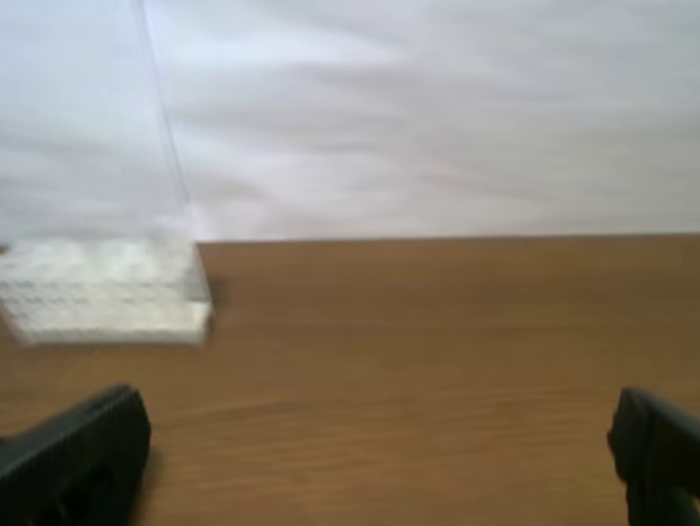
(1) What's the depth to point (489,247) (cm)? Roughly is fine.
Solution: 62 centimetres
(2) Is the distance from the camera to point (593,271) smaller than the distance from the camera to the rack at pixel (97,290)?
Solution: No
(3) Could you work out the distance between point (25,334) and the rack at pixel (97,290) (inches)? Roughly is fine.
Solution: 4 inches
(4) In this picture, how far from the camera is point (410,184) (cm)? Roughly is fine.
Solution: 59 centimetres
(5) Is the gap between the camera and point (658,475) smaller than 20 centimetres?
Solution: Yes
